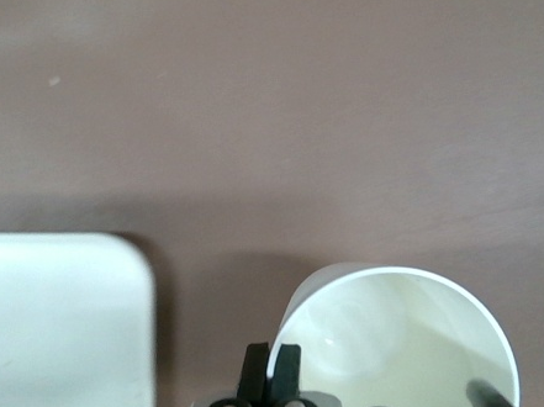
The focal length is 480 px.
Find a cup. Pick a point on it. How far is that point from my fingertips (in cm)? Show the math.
Where the fingertips would meet: at (272, 369), depth ≈ 16.4 cm
Cup: at (390, 336), depth ≈ 20.7 cm
Ahead = object depth - fingertip depth = 20.7 - 16.4 = 4.3 cm
Right of the fingertips ≈ 4.8 cm
Down from the fingertips ≈ 0.1 cm
Distance = √(ahead² + right² + down²) = √(4.3² + 4.8² + 0.1²) = 6.4 cm
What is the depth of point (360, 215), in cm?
27.4
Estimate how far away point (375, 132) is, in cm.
27.5
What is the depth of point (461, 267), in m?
0.271
